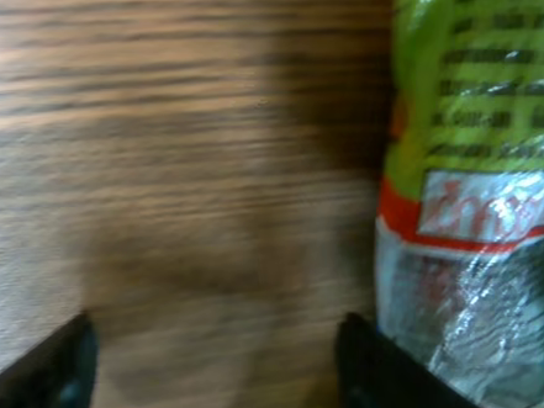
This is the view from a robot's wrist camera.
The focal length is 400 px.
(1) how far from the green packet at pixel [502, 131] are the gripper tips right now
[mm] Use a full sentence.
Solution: From the fingertips, the distance to the green packet at pixel [502, 131] comes to 71 mm.
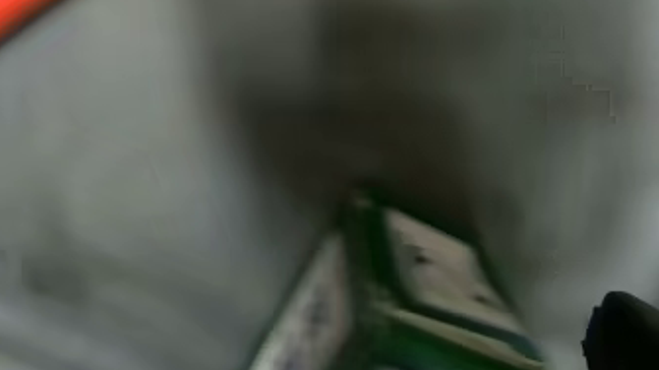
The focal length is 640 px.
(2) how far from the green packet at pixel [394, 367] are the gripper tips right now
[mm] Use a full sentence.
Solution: From the fingertips, the distance to the green packet at pixel [394, 367] comes to 24 mm.
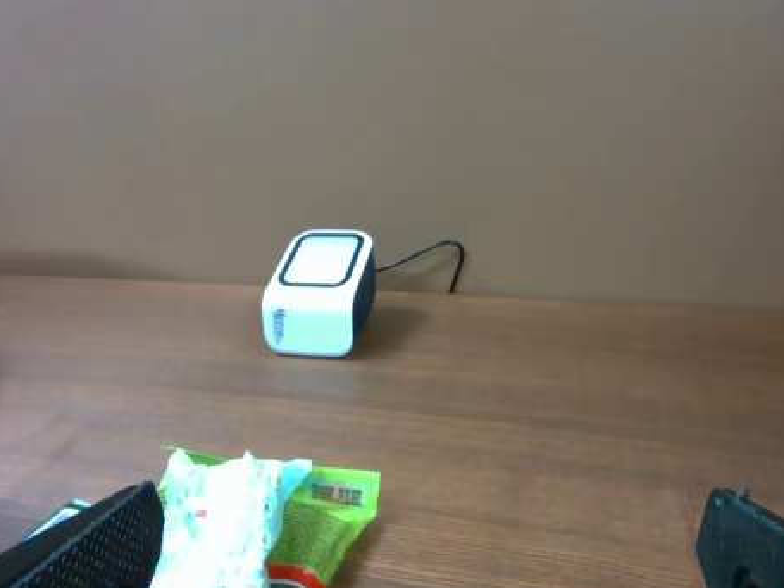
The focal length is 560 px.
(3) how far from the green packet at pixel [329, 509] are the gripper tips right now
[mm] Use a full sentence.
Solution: From the fingertips, the distance to the green packet at pixel [329, 509] comes to 246 mm.
